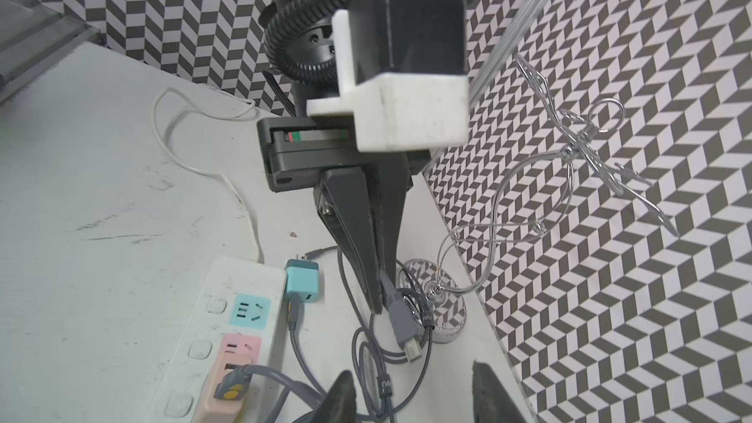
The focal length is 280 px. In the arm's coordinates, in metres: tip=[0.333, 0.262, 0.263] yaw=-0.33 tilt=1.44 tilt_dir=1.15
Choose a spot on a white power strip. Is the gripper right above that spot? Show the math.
White power strip: at (241, 282)
Where the gripper would land: below the image
Offset right in the image ~ -0.059 m
Offset up in the image ~ 0.174 m
Image right, in the arm's axes = (cos(yaw), sin(yaw)) = (cos(-0.33), sin(-0.33)) = (0.946, -0.324)
Image up, in the arm's axes = (-sin(yaw), cos(yaw)) = (0.324, 0.946)
Move = offset right * image right + offset up * image up = -0.059 * (0.946, -0.324) + 0.174 * (0.324, 0.946) = (0.001, 0.184) m
New position = tip + move = (0.333, 0.262) + (0.001, 0.184) = (0.334, 0.446) m
Length of the move = sqrt(0.001**2 + 0.184**2) = 0.184 m
Lined up (within 0.02 m)? 0.184 >= 0.02, so no
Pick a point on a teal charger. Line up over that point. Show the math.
Teal charger: at (303, 270)
Where the gripper would land: below the image
Offset right in the image ~ 0.003 m
Offset up in the image ~ 0.223 m
Image right, in the arm's axes = (cos(yaw), sin(yaw)) = (cos(-0.33), sin(-0.33)) = (0.946, -0.324)
Image up, in the arm's axes = (-sin(yaw), cos(yaw)) = (0.324, 0.946)
Move = offset right * image right + offset up * image up = 0.003 * (0.946, -0.324) + 0.223 * (0.324, 0.946) = (0.075, 0.210) m
New position = tip + move = (0.333, 0.262) + (0.075, 0.210) = (0.408, 0.472) m
Length of the move = sqrt(0.075**2 + 0.210**2) = 0.223 m
Lined up before moving (within 0.02 m)? 0.223 >= 0.02, so no
